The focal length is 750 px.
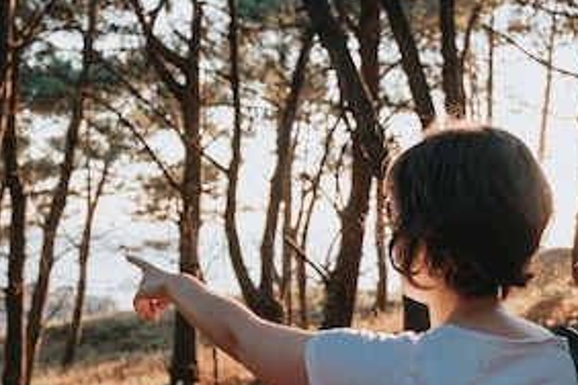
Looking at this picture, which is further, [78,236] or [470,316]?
[78,236]

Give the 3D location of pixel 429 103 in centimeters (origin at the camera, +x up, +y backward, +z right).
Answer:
(50, -443, 81)

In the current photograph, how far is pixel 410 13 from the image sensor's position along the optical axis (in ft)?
49.7

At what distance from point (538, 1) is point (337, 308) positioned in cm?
1110

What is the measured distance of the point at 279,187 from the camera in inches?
365

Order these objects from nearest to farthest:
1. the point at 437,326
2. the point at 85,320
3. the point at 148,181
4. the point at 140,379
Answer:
the point at 437,326 → the point at 140,379 → the point at 148,181 → the point at 85,320

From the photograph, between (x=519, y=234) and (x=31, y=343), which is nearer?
(x=519, y=234)

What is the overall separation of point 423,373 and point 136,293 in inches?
30.0

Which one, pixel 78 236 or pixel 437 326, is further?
pixel 78 236

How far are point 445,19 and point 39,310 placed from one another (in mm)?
14804

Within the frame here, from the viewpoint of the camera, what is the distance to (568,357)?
1.29 metres

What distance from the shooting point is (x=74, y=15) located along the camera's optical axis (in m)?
14.7

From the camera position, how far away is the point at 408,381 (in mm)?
1198

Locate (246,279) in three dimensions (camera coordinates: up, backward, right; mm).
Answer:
(-722, -6114, -345)

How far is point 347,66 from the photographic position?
13.5 ft

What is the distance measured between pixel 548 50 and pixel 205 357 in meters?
11.4

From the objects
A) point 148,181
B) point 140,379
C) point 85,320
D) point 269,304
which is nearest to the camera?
point 269,304

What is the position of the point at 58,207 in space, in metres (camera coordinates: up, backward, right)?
(-0.37, -16.99, -5.22)

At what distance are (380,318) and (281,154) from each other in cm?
456

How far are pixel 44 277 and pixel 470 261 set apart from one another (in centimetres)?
1790

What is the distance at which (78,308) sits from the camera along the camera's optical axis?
23.3 m

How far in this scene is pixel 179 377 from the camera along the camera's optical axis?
12.3 m

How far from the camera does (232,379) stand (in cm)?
1146
